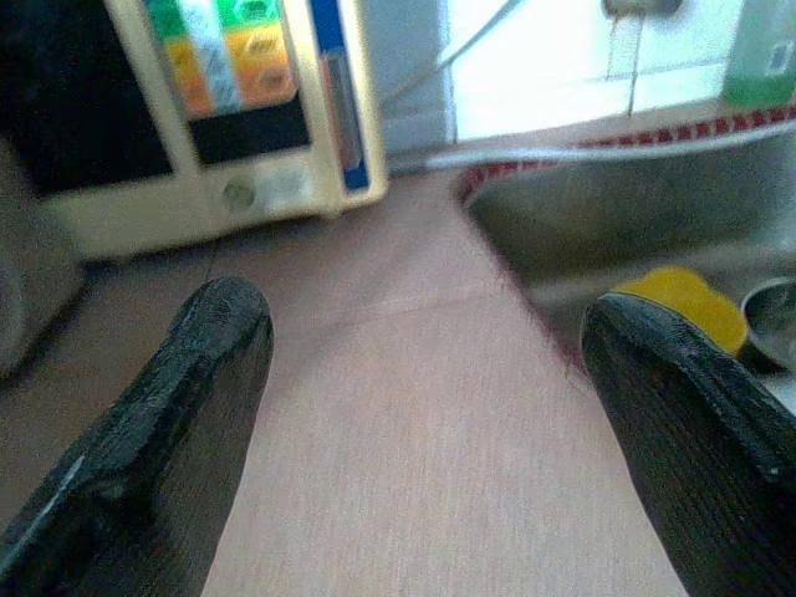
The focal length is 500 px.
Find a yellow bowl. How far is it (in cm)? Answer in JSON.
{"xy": [675, 286], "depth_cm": 41.0}
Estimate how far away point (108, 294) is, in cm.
31.0
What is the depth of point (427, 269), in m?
0.297
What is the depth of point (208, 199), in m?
0.306
